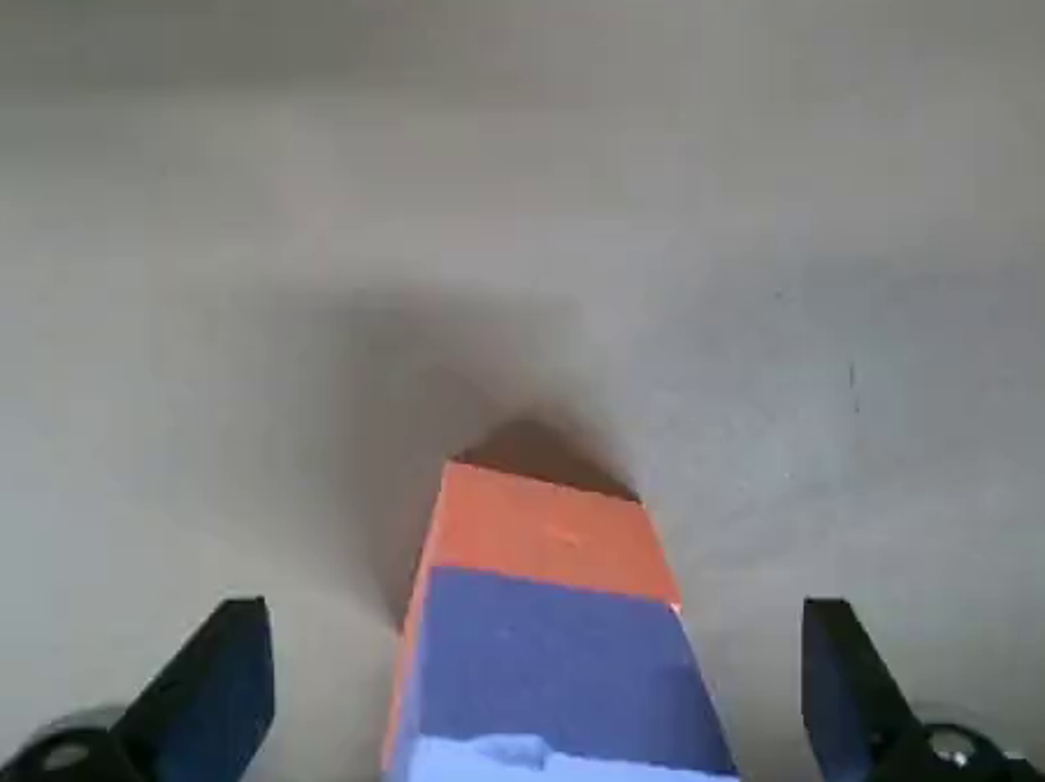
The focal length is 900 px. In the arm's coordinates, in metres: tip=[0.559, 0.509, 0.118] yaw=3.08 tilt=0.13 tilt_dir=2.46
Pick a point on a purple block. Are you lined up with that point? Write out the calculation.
Purple block: at (556, 704)
Spot straight below the gripper: (523, 404)
Error right in the image ≈ 0.001 m
Error up in the image ≈ -0.020 m
Image right, in the arm's axes = (cos(yaw), sin(yaw)) = (cos(3.08), sin(3.08)) = (-0.998, 0.062)
Image up, in the arm's axes = (-sin(yaw), cos(yaw)) = (-0.062, -0.998)
Move = error right × image right + error up × image up = 0.001 × (-0.998, 0.062) + (-0.020) × (-0.062, -0.998) = (0.000, 0.020) m
Target = tip + move = (0.559, 0.509) + (0.000, 0.020) = (0.559, 0.529) m
Distance to move = √(0.000² + 0.020²) = 0.02000 m
Lined up (within 0.02 m)? 0.02000 ≥ 0.02, so no
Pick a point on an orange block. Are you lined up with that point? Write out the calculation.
Orange block: at (544, 532)
Spot straight below the gripper: (523, 404)
Error right in the image ≈ 0.003 m
Error up in the image ≈ -0.021 m
Image right, in the arm's axes = (cos(yaw), sin(yaw)) = (cos(3.08), sin(3.08)) = (-0.998, 0.062)
Image up, in the arm's axes = (-sin(yaw), cos(yaw)) = (-0.062, -0.998)
Move = error right × image right + error up × image up = 0.003 × (-0.998, 0.062) + (-0.021) × (-0.062, -0.998) = (-0.002, 0.021) m
Target = tip + move = (0.559, 0.509) + (-0.002, 0.021) = (0.557, 0.530) m
Distance to move = √((-0.002)² + 0.021²) = 0.021 m
Lined up (within 0.02 m)? 0.021 ≥ 0.02, so no
